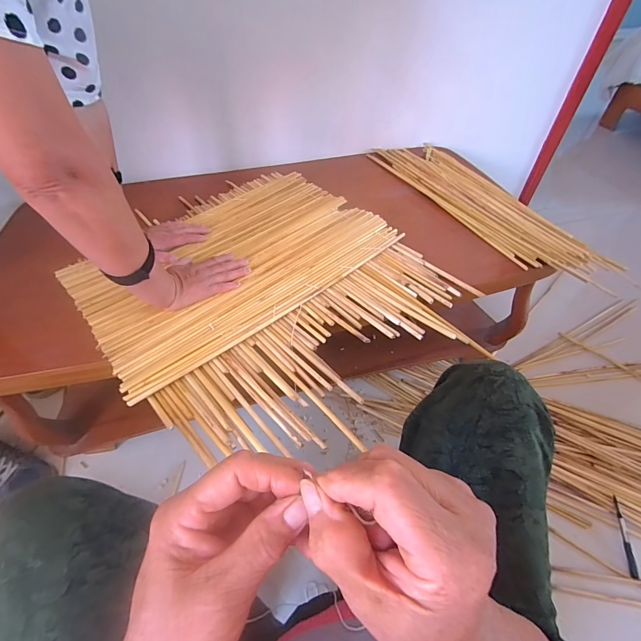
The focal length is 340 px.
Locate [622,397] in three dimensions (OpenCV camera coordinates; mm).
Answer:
(888, 227, 992)

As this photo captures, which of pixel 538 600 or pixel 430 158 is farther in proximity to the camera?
pixel 430 158

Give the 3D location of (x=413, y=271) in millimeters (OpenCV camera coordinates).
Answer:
(175, -93, 635)

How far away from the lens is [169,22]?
0.683m

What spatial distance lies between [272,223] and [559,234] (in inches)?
23.20

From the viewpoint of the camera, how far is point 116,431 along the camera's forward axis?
0.731 metres

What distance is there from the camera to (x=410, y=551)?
0.134m

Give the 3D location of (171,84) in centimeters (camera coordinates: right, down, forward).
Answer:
(-32.9, -52.2, 74.9)

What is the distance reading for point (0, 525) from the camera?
28.8cm

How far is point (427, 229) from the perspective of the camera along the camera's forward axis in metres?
0.738

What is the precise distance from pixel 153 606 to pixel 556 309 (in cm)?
129.5

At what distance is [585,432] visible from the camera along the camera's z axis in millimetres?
803

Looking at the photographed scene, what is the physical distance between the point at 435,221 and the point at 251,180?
47.3 cm

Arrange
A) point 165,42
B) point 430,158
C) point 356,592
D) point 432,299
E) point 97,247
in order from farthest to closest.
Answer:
1. point 430,158
2. point 165,42
3. point 432,299
4. point 97,247
5. point 356,592

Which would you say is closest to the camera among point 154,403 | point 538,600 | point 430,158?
point 538,600

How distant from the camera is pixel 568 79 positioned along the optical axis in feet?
3.190

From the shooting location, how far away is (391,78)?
0.951 meters

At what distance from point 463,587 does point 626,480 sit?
89.5cm

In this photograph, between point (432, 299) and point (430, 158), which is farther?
point (430, 158)

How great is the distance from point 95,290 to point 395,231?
1.915 feet

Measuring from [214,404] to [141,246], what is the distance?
234 millimetres

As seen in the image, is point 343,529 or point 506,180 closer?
point 343,529

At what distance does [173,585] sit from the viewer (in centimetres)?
15.9
